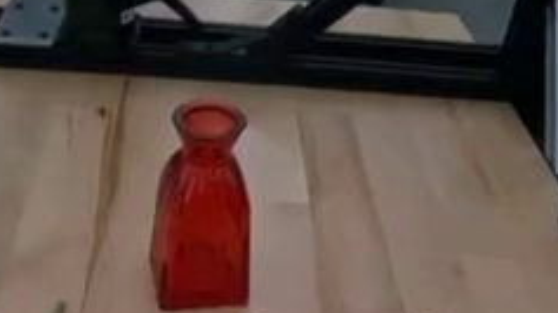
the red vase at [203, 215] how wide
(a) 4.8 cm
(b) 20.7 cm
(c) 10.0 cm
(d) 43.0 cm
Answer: (a) 4.8 cm
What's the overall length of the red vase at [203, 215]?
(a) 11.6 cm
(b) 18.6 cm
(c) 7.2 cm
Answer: (a) 11.6 cm
